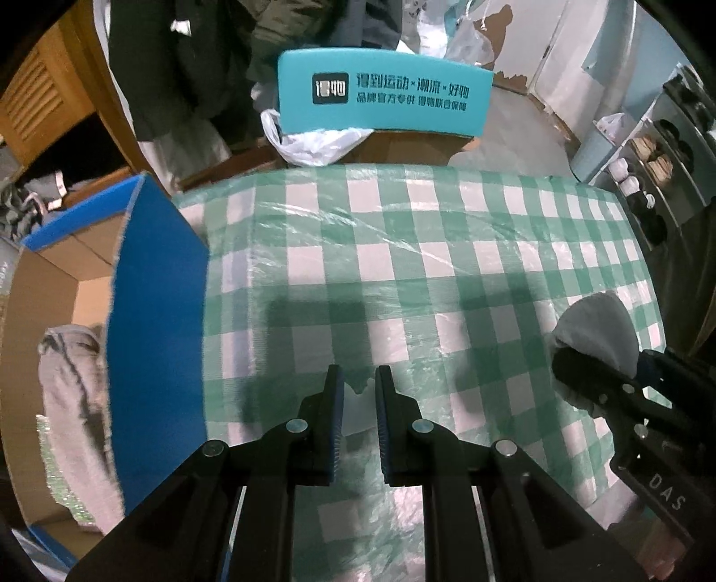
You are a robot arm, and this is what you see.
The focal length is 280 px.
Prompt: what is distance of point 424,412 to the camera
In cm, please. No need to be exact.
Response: 20 centimeters

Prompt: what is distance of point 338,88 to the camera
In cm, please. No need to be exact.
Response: 30 centimeters

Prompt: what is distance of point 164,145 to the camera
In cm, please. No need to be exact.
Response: 43 centimeters

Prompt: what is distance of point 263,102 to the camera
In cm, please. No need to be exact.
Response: 39 centimeters

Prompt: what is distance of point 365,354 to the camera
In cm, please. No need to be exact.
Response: 21 centimeters

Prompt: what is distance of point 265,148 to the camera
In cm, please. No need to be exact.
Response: 57 centimeters

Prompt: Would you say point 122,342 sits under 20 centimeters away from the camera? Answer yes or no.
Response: yes

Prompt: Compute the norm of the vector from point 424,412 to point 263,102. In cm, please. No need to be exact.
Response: 55 centimeters

